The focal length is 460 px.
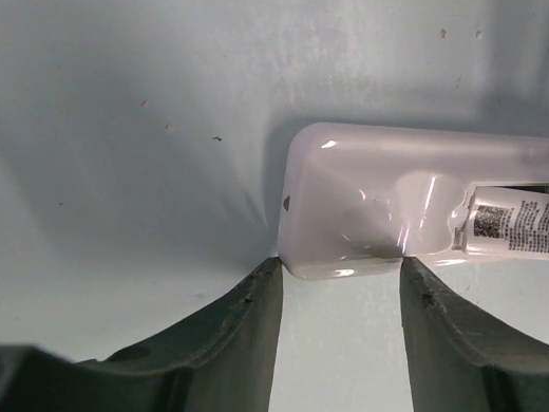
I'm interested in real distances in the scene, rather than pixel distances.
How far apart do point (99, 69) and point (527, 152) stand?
0.435ft

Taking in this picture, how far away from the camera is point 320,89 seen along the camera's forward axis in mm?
135

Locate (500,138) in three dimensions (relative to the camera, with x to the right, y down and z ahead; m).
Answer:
(0.077, -0.023, 0.144)

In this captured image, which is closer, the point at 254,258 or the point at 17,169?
the point at 17,169

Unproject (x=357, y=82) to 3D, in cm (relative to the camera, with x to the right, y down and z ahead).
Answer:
(2.6, -3.8, 13.8)

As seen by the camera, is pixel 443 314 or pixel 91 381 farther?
pixel 443 314

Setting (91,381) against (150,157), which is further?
(150,157)

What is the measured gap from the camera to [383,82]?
140 mm

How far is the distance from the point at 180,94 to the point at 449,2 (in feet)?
0.285

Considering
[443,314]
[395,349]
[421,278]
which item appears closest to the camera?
[443,314]

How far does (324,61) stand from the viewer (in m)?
0.132

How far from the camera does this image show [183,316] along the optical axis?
0.500 feet

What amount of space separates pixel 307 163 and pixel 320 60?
31mm

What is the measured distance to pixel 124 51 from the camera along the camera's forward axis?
117 mm

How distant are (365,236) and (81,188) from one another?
79 mm

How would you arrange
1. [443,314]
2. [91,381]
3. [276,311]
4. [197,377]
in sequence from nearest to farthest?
[91,381] → [197,377] → [443,314] → [276,311]

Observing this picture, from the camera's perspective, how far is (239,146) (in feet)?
0.443

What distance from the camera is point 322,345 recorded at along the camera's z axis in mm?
178

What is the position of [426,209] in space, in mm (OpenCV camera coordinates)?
(47, 1, 137)

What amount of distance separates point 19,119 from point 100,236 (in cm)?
3.5

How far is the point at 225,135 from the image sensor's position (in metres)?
0.133

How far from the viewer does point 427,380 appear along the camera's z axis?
0.097 m

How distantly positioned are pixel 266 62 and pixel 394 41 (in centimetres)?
4.1
